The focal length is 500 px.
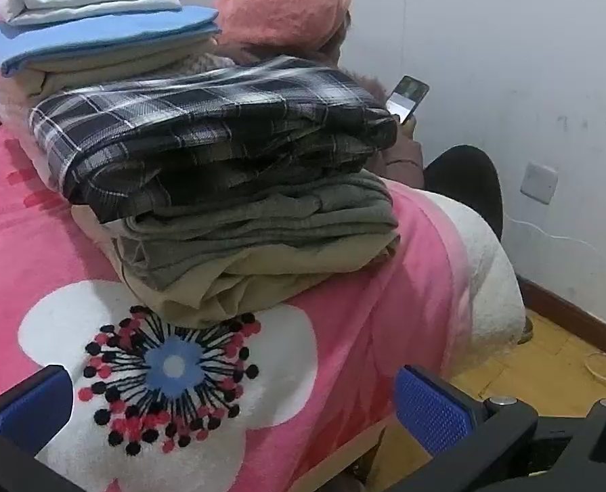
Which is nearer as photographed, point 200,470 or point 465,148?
point 200,470

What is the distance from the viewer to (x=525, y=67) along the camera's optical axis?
3.398ft

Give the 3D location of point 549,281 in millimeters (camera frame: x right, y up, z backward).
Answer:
(629, -89, -1169)

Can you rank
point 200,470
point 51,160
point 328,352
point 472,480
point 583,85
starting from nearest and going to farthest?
point 472,480 → point 51,160 → point 200,470 → point 328,352 → point 583,85

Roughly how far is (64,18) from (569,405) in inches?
44.30

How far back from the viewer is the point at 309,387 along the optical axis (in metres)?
0.376

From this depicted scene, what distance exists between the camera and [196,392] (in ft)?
1.058

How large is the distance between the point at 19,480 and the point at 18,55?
0.434 meters

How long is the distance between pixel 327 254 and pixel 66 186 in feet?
0.670

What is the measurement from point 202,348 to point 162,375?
3.6cm

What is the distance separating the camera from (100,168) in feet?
0.809

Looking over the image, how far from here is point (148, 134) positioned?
0.261m

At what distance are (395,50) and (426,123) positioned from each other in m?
0.214

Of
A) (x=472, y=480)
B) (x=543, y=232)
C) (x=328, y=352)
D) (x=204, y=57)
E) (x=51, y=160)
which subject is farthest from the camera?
(x=543, y=232)

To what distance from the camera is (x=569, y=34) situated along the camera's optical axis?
926 mm

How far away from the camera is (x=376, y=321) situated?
425 mm

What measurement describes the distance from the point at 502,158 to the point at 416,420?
1177mm

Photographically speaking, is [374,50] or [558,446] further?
[374,50]

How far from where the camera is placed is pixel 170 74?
0.505 m

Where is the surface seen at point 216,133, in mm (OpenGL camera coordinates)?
(-49, 65, -281)

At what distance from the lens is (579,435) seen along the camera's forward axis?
0.074 m

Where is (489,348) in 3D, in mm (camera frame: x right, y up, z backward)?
(206, -111, -517)
